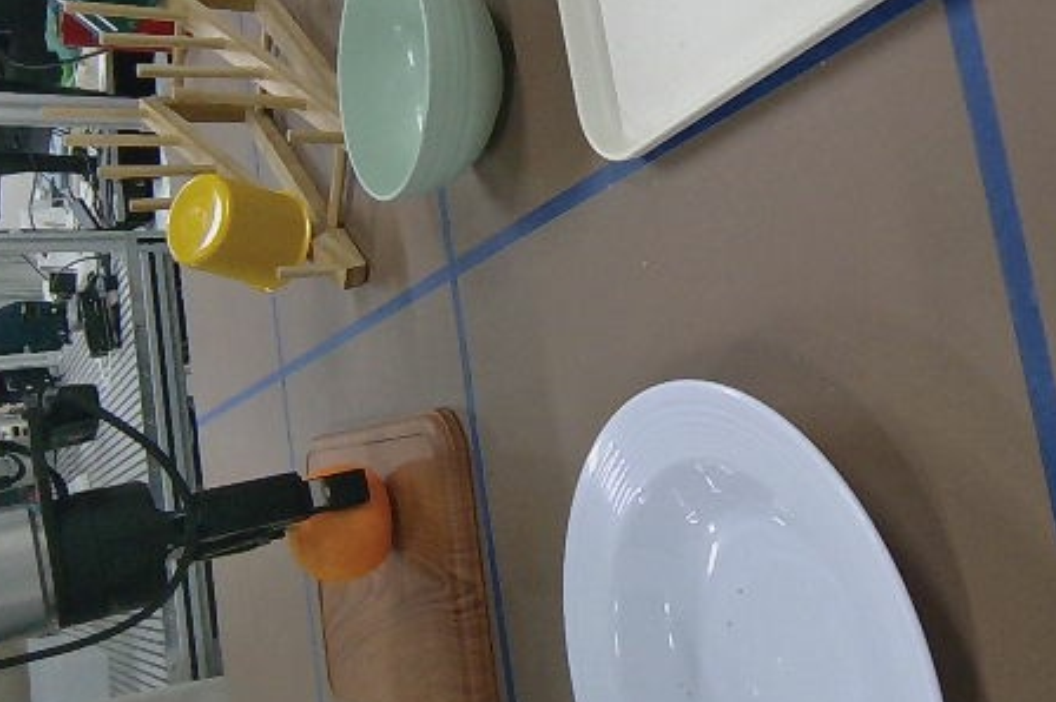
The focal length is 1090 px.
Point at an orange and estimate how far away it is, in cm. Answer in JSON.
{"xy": [335, 545], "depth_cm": 69.9}
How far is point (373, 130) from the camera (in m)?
0.622
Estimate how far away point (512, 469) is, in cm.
60.0
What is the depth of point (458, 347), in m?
0.651
